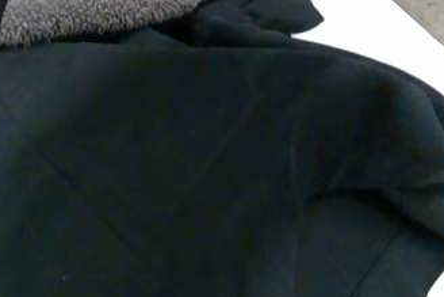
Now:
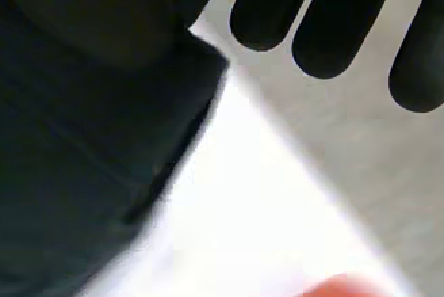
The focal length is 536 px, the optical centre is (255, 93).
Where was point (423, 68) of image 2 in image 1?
moved
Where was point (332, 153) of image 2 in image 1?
out of view
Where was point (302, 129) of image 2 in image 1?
out of view
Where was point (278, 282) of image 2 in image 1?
out of view
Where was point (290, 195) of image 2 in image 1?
out of view
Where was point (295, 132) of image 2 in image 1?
out of view
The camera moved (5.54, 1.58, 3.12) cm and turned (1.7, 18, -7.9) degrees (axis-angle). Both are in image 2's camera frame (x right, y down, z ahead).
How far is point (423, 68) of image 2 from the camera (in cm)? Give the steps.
In image 1: it moved, so can't triangulate
Depth ≈ 12.2 cm
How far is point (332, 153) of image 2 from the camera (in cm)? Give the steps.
In image 1: out of view, so can't triangulate
Depth ≈ 64.9 cm
